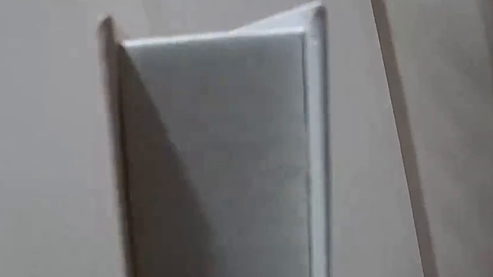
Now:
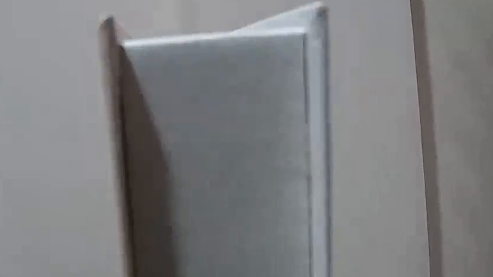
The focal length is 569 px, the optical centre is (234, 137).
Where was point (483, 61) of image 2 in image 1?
[453, 74]
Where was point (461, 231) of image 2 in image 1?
[451, 241]
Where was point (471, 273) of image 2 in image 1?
out of view
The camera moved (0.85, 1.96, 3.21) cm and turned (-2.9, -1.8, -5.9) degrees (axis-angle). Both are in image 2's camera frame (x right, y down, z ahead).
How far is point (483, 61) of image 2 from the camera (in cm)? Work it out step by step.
Match in image 1: (453, 74)
Lens distortion: too large to triangulate
Estimated depth ≈ 156.2 cm
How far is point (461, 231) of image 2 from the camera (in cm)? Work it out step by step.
Match in image 1: (451, 241)
Lens distortion: small
Without the rotation = (451, 241) rotated by (2.9, 1.8, 5.9) degrees = (459, 235)
Disparity in y = 235 − 231 = 4 px, too small to triangulate
Estimated depth ≈ 158.7 cm
